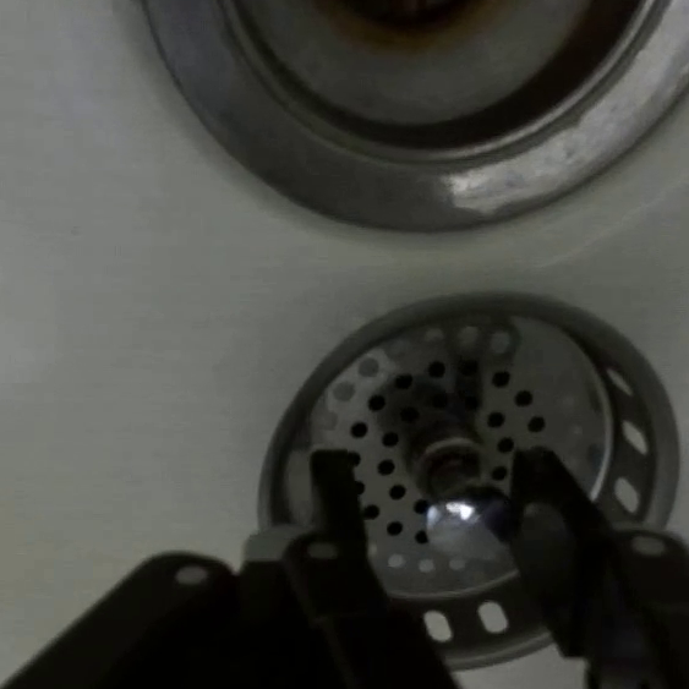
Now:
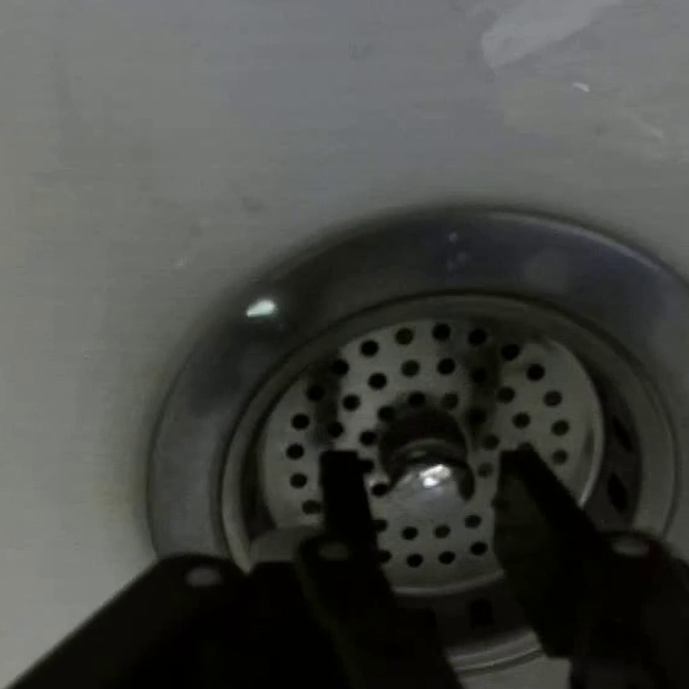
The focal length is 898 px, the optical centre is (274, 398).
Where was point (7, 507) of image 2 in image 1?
[34, 79]
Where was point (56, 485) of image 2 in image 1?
[69, 37]
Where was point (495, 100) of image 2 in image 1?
out of view
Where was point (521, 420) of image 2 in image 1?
moved
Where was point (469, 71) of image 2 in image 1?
out of view
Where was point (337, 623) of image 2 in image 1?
on the gripper
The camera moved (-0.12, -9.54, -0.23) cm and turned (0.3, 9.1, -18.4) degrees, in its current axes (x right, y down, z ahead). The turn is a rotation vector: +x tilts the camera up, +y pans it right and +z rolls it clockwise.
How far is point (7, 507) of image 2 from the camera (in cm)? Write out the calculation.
Same point in image 1: (34, 79)
Lens distortion: small
Corrected for the turn = (34, 79) rotated by (-0.3, -9.1, 18.4) degrees = (-3, -16)
Shift in y = -16 − 507 = -523 px
Pixels from centre = -16 − 398 = -414 px
Depth = (focal length × move down − pixels from centre × move ahead) / shift = (898 × (-9.54) − (-414) × (-0.23)) / (-523) = (-8566.92 − 95.22) / (-523) = -8662.14 / (-523) = 16.6 cm
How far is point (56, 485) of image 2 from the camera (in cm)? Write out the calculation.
Same point in image 1: (69, 37)
Lens distortion: small
Corrected for the turn = (69, 37) rotated by (-0.3, -9.1, 18.4) degrees = (47, -43)
Shift in y = -43 − 485 = -528 px
Pixels from centre = -43 − 398 = -441 px
Depth = (focal length × move down − pixels from centre × move ahead) / shift = (898 × (-9.54) − (-441) × (-0.23)) / (-528) = (-8566.92 − 101.43) / (-528) = -8668.35 / (-528) = 16.4 cm
